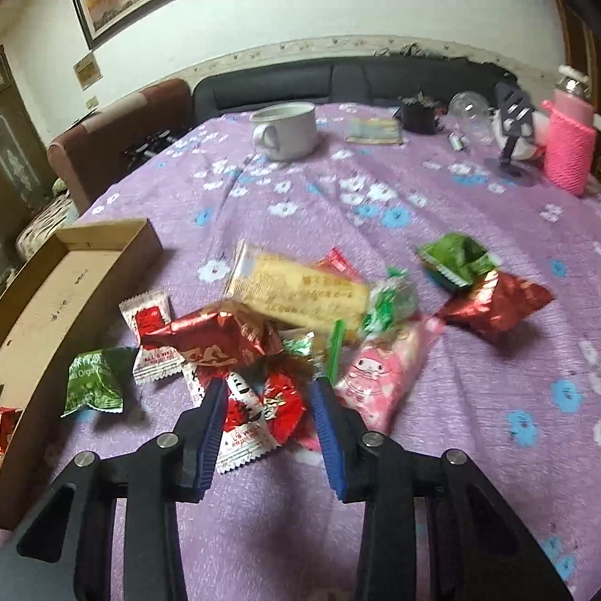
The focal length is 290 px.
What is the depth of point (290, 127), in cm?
28.6
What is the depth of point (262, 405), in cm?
13.5
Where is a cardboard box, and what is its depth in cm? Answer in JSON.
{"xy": [56, 311], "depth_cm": 23.7}
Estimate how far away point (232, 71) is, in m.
1.19
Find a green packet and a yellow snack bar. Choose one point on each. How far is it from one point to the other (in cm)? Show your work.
Green packet: at (92, 383), depth ≈ 14.6 cm
Yellow snack bar: at (277, 286), depth ≈ 16.1 cm
Gap in the image plane ≈ 12.7 cm
Depth gap = 16.1 - 14.6 = 1.5 cm
Total distance = √(gap in the image plane² + depth gap²) = √(12.7² + 1.5²) = 12.8 cm
